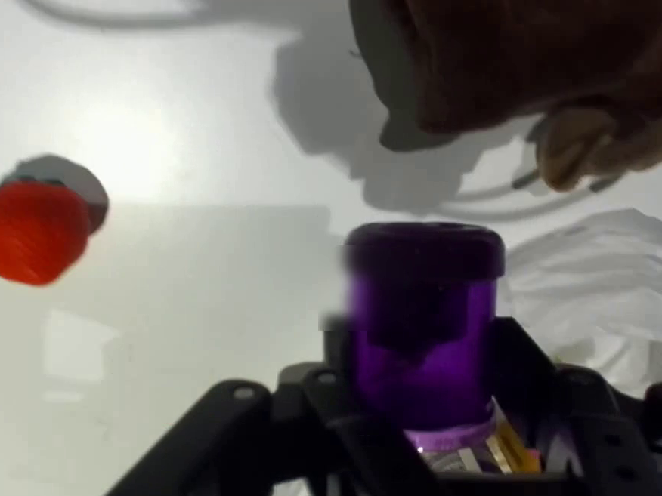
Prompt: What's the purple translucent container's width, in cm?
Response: roughly 3.5 centimeters

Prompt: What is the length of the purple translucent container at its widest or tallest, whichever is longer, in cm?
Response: That's around 5.5 centimeters.

